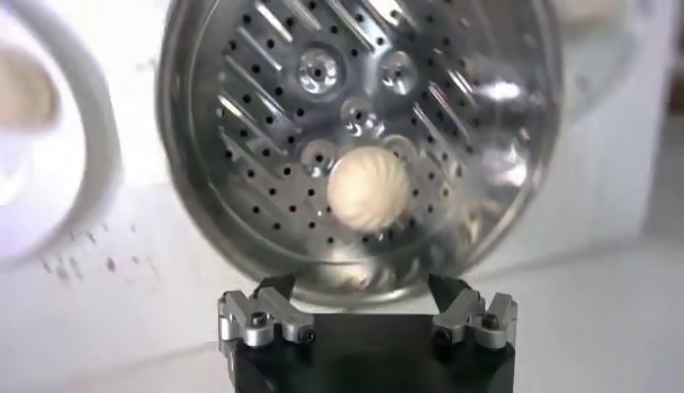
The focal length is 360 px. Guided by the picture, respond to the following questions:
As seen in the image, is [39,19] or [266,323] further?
[39,19]

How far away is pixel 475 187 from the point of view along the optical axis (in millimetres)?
346

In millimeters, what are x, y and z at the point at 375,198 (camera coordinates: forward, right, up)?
(307, 26, 2)

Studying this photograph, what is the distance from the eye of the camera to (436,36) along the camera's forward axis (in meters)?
0.31

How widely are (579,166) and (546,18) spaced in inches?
15.79

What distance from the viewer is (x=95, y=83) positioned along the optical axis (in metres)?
0.39

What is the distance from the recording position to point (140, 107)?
0.41 meters

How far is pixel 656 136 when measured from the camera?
590mm

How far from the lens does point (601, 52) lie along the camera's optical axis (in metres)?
0.52

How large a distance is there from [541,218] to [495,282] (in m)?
0.13

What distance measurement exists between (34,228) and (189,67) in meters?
0.30

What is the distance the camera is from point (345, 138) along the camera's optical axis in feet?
1.07

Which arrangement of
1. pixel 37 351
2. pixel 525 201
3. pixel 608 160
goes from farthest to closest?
pixel 608 160 > pixel 37 351 > pixel 525 201

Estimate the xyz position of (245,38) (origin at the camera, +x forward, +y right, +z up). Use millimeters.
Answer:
(283, -81, 130)

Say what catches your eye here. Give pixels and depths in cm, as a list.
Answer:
- perforated steel basket (215, 128): 29.9 cm

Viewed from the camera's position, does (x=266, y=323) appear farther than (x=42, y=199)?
No

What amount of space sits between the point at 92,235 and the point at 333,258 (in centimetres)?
31.5

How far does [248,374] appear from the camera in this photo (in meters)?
0.13
